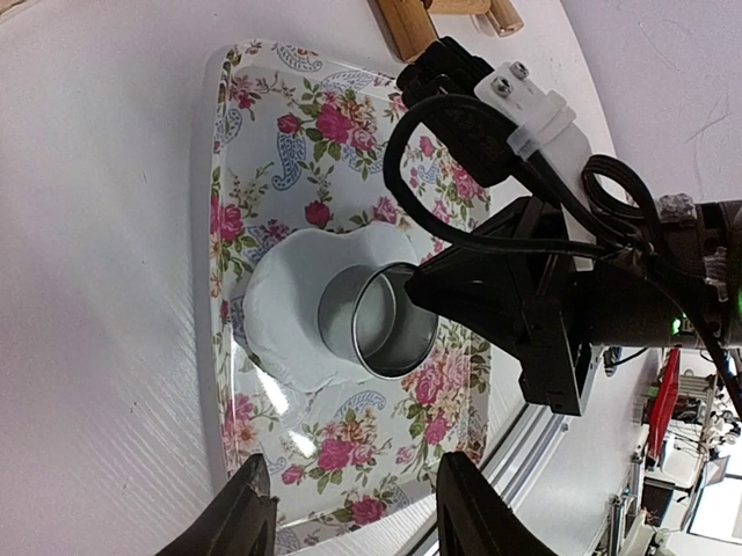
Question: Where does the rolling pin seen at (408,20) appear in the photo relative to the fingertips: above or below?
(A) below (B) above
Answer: B

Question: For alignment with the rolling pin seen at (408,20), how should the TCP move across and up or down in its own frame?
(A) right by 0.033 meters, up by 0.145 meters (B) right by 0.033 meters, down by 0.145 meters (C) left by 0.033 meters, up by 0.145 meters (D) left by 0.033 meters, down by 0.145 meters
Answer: A

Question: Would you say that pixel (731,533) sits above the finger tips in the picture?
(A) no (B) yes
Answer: A

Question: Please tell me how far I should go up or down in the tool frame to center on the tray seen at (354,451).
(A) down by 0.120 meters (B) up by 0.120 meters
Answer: A

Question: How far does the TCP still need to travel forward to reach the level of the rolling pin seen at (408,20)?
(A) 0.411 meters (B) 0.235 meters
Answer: B

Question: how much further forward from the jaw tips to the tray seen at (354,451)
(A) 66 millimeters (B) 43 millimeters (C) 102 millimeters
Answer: C

